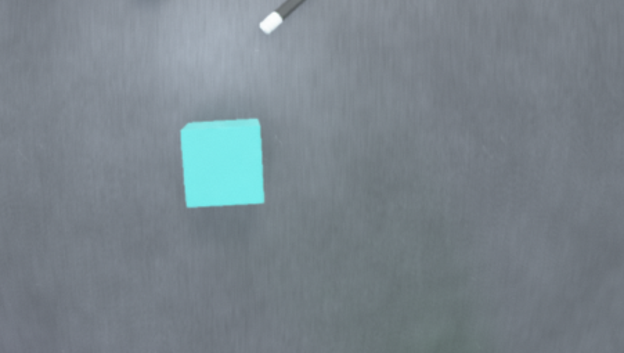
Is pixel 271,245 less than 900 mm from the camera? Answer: Yes
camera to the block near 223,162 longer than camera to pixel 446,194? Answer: No
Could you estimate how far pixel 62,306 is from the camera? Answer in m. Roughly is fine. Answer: 0.36 m
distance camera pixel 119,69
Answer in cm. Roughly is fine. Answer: 33 cm
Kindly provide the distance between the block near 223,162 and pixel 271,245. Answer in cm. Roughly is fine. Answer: 9 cm
